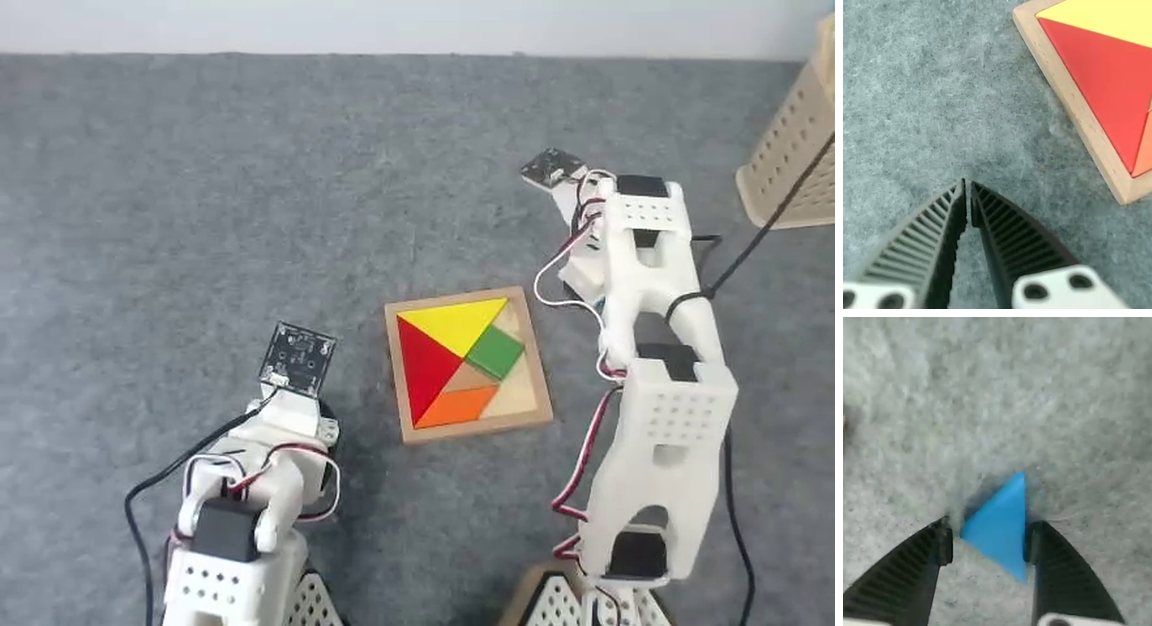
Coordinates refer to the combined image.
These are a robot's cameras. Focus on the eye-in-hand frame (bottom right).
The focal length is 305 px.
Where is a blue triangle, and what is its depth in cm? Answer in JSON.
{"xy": [1000, 522], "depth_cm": 11.3}
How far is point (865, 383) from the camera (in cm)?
9.8
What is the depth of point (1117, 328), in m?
0.090
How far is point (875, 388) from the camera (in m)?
0.098
